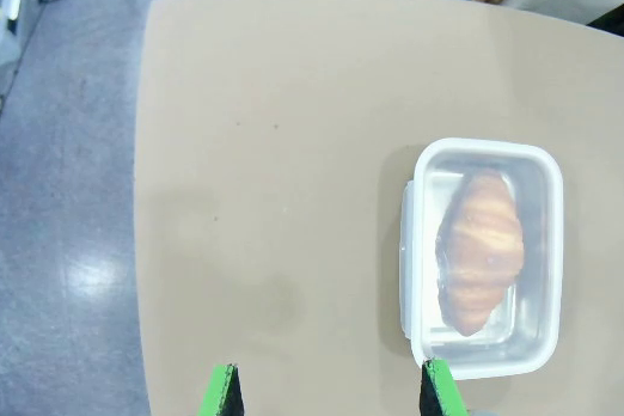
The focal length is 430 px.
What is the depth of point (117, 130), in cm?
112.9
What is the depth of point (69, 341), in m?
1.152
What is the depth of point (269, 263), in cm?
36.9
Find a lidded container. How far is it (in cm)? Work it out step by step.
Position in the image: (485, 257)
Opposite edges: (481, 140), (481, 377)
Size in pixels = 377 − 140 = 237 px
True size ≈ 20.8 cm
Depth = focal length × true size / size in pixels = 430 × 20.8 / 237 = 37.7 cm
